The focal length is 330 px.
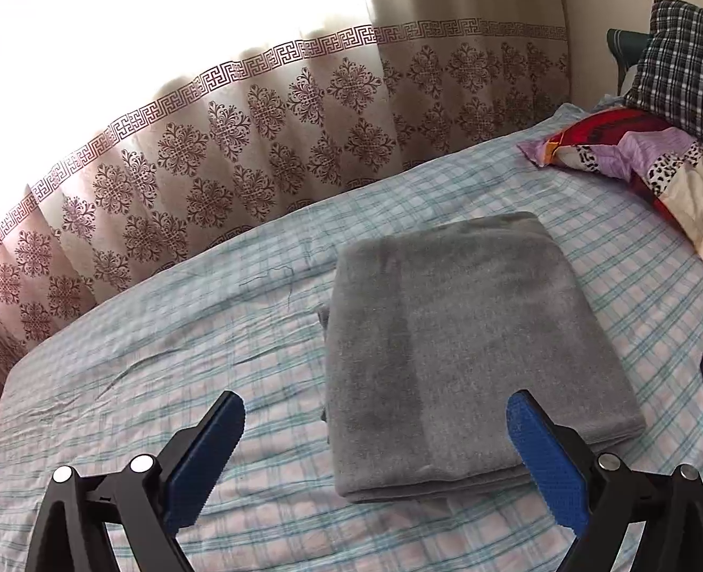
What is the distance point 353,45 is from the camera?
579 millimetres

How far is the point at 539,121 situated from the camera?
866 mm

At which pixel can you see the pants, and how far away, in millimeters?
(467,348), 247 millimeters

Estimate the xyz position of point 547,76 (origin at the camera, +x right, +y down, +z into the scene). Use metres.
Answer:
(0.631, -0.712, 0.784)

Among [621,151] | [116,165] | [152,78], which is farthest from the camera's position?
[116,165]

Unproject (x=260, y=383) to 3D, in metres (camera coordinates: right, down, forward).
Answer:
(-0.099, 0.103, 0.332)

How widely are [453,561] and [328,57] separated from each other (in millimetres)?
813

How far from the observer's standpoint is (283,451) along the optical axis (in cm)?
25.3

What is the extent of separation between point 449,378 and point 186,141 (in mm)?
682

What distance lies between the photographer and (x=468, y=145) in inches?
32.34

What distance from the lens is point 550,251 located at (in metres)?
0.29

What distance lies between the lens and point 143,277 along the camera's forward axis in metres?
0.74

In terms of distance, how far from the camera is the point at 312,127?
26.06 inches

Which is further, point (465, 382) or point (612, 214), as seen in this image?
point (612, 214)

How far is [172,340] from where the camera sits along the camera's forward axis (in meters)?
0.42

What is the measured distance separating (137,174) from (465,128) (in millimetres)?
823

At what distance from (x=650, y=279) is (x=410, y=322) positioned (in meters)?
0.30

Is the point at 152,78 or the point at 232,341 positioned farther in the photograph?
the point at 152,78
